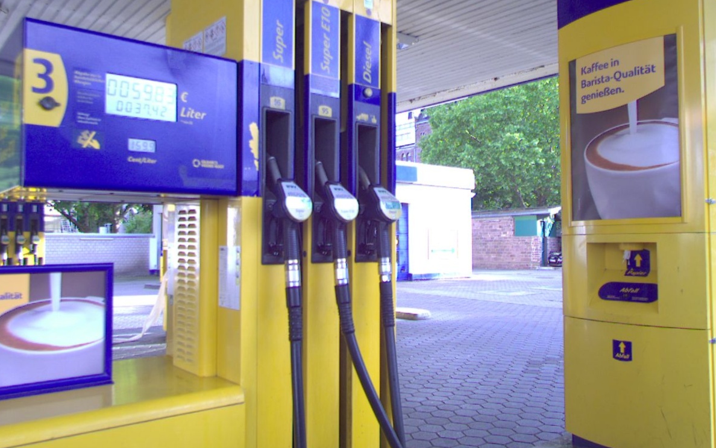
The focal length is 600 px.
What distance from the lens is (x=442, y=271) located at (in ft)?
80.6

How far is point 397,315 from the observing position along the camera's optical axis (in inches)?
455

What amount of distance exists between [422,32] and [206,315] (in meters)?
7.52

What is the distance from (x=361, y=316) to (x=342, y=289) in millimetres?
660

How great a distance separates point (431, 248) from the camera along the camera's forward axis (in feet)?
79.3

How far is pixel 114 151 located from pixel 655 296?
18924 mm

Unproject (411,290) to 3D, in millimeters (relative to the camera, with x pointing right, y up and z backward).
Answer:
(1682, -2004, -18897)

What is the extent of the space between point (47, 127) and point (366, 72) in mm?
967

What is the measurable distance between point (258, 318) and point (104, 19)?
1024 cm

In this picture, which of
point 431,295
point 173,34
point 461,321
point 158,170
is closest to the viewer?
point 173,34

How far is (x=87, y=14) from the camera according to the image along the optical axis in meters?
1.23

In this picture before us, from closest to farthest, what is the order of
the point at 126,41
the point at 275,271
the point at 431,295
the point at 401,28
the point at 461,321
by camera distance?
the point at 126,41 < the point at 401,28 < the point at 461,321 < the point at 431,295 < the point at 275,271

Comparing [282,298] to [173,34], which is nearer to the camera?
[173,34]

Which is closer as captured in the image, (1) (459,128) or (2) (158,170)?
(2) (158,170)

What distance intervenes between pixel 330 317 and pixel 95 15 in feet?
31.0

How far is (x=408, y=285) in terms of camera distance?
68.7ft

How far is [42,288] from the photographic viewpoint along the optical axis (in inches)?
295

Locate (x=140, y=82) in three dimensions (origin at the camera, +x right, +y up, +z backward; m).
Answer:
(-0.46, 0.29, -1.26)

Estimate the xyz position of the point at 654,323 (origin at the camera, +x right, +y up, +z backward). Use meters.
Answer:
(5.62, -1.81, -11.38)

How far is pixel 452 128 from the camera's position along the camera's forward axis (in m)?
38.8

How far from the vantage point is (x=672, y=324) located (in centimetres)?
1123

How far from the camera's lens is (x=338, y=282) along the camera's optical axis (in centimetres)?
1043
